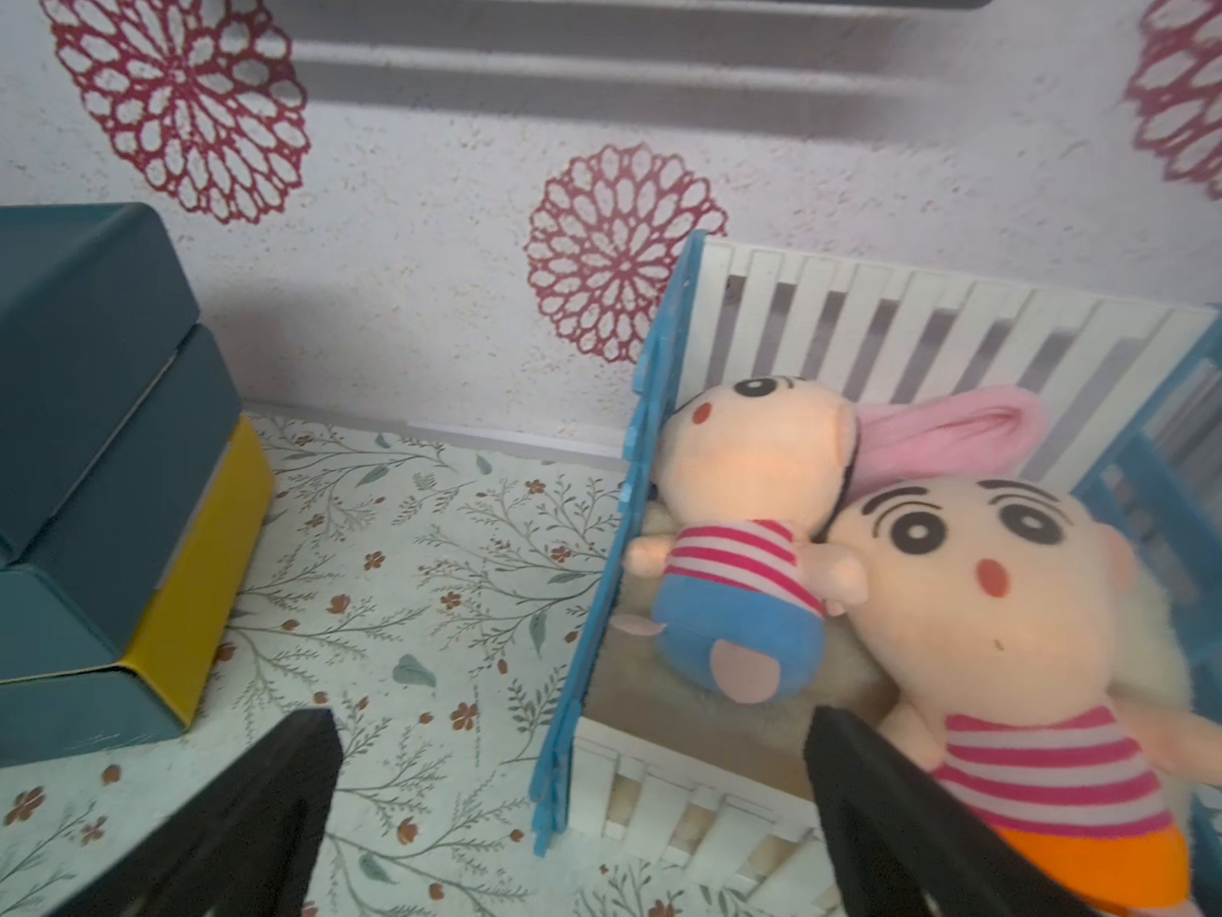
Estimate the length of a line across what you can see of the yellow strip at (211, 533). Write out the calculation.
Actual size ≈ 19.3 cm
Edge pixels: (155, 692), (250, 426)
Apparent size = √((250 - 155)² + (692 - 426)²) = 282 px
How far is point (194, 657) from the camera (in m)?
0.315
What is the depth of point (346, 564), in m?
0.404
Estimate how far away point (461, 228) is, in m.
0.437
